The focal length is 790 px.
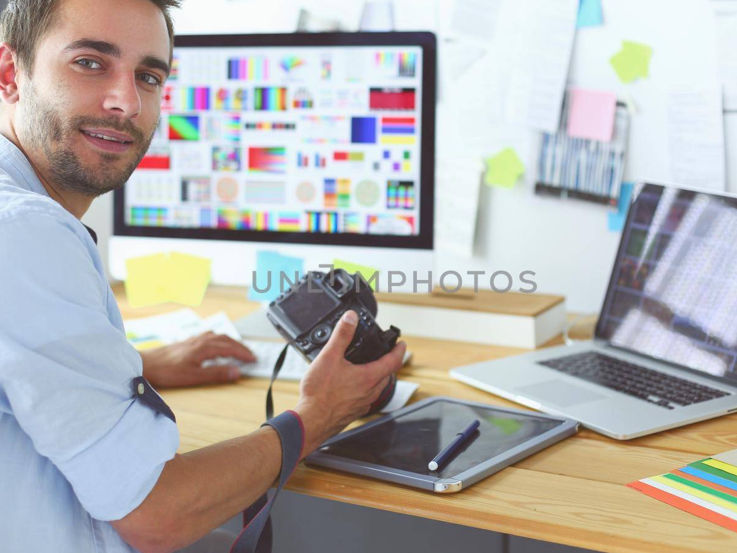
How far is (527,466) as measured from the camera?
84cm

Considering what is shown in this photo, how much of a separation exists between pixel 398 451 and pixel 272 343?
0.50 m

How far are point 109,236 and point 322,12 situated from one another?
62 centimetres

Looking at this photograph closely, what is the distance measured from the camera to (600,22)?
4.58 ft

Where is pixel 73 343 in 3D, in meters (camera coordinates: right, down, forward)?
(-0.24, 0.06, 0.66)

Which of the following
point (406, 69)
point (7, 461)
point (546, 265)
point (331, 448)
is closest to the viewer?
point (7, 461)

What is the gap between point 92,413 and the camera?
663mm

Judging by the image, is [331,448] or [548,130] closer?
[331,448]

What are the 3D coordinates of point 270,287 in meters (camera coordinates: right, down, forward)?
(-0.17, 0.02, 1.37)

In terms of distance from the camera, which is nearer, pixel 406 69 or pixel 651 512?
pixel 651 512

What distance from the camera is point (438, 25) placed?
153cm

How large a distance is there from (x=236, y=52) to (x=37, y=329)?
0.83 meters

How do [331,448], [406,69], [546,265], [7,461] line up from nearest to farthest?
[7,461] → [331,448] → [406,69] → [546,265]

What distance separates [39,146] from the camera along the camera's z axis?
2.79 ft

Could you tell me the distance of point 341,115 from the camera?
132cm

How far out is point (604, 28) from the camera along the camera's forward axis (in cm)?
140

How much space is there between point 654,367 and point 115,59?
81 cm

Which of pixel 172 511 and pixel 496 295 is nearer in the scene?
pixel 172 511

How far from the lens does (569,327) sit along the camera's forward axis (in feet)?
4.46

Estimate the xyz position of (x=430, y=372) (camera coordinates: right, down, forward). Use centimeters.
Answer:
(9, 14, 117)

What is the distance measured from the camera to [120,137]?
90cm

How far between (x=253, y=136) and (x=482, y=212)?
482 mm

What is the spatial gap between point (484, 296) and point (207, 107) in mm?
588
